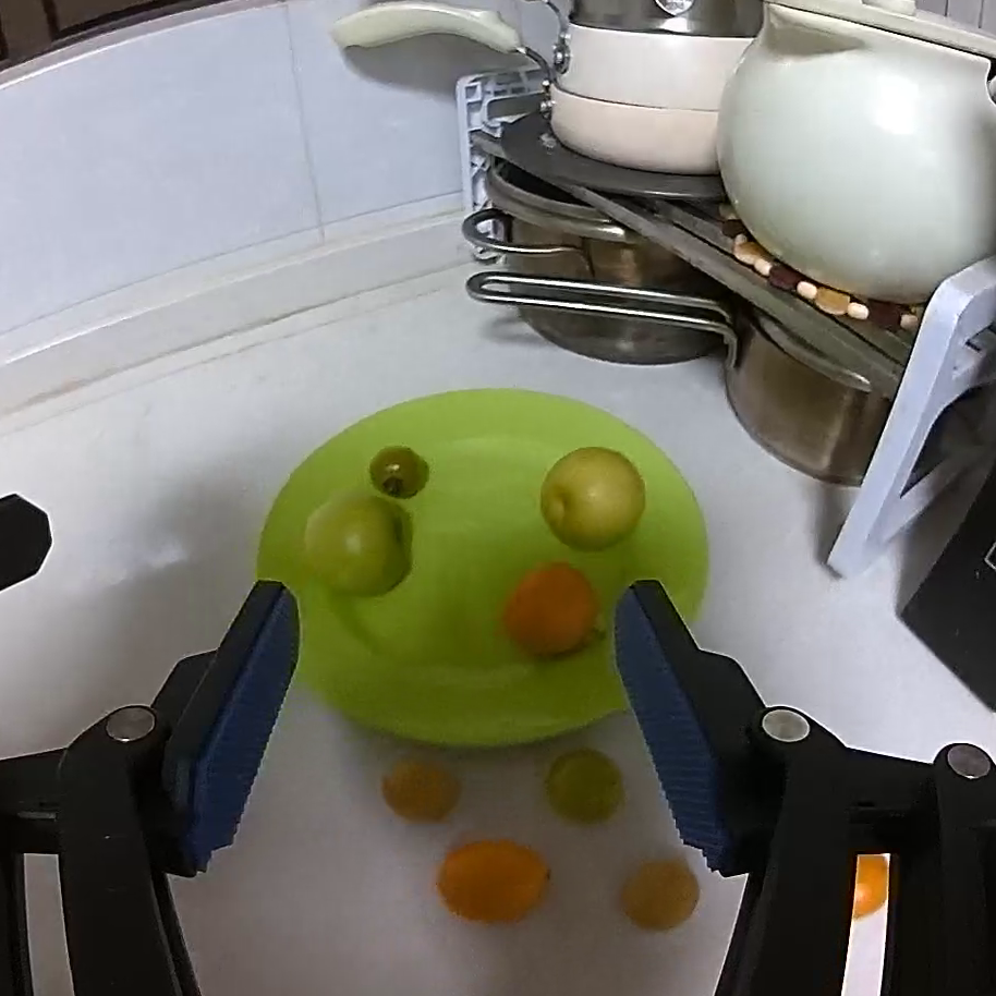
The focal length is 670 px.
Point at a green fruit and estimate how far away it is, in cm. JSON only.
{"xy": [359, 535], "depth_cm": 29.4}
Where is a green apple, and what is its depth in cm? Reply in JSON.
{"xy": [595, 496], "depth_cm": 30.5}
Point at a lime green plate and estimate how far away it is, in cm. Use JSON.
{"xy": [420, 663], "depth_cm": 28.3}
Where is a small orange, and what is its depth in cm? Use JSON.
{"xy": [492, 879], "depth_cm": 19.0}
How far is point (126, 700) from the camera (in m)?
0.28
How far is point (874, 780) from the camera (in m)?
0.06
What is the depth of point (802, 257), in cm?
26.3
